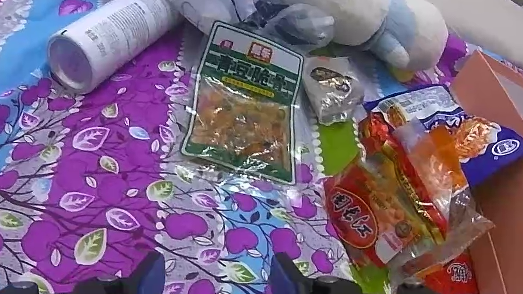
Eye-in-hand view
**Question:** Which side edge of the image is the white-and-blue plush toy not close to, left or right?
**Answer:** left

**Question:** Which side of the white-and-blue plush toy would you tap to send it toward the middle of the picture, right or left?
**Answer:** right

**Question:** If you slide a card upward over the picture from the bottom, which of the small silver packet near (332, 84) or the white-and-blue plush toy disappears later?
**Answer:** the white-and-blue plush toy

